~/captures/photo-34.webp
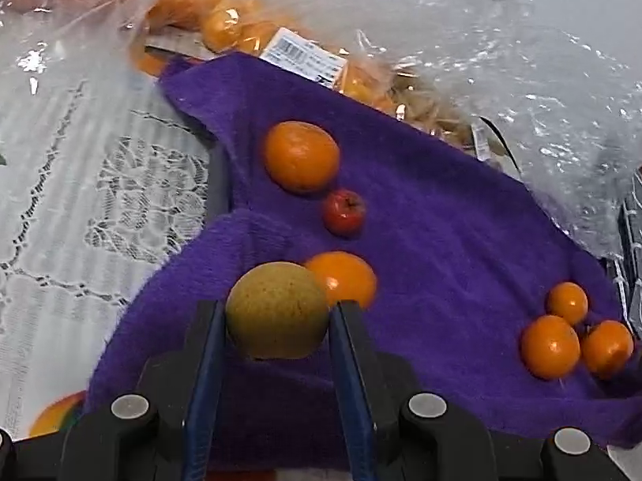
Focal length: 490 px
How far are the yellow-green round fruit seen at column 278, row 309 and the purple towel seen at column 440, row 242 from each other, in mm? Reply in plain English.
They're about 216 millimetres apart.
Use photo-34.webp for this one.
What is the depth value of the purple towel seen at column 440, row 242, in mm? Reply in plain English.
Roughly 303 millimetres from the viewpoint.
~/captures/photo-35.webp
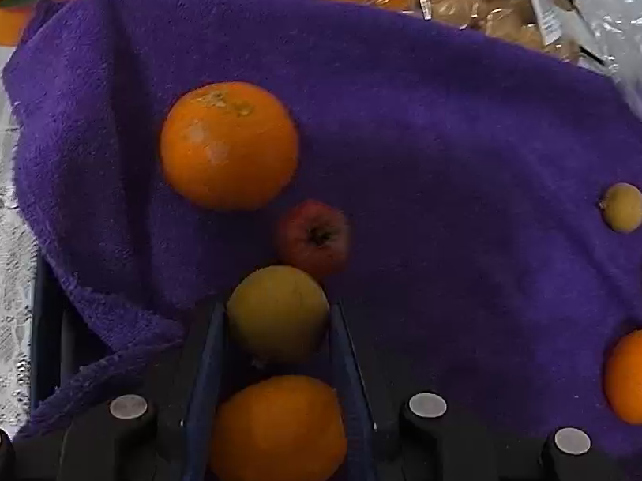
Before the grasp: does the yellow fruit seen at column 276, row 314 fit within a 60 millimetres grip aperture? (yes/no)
yes
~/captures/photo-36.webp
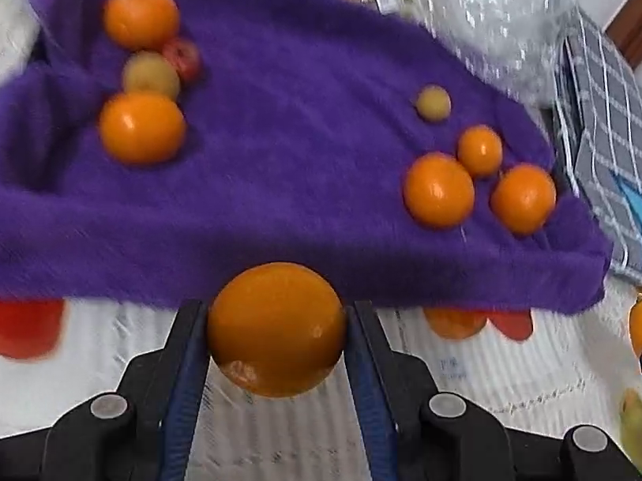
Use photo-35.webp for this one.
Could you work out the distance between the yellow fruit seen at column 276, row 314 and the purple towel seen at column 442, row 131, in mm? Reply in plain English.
~125 millimetres
